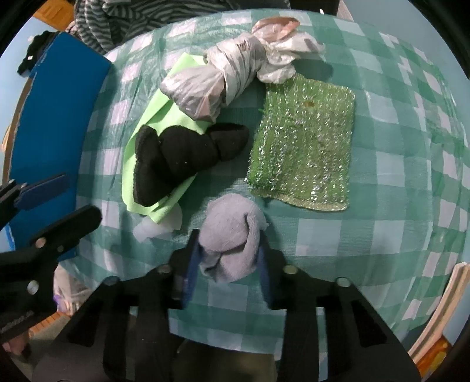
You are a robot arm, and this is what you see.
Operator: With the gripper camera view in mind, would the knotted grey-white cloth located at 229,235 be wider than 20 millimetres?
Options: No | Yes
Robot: Yes
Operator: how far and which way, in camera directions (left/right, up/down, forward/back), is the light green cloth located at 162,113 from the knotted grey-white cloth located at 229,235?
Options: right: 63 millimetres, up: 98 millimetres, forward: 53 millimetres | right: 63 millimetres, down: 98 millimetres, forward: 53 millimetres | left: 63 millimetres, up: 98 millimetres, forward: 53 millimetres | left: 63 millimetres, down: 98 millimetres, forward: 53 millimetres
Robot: left: 63 millimetres, up: 98 millimetres, forward: 53 millimetres
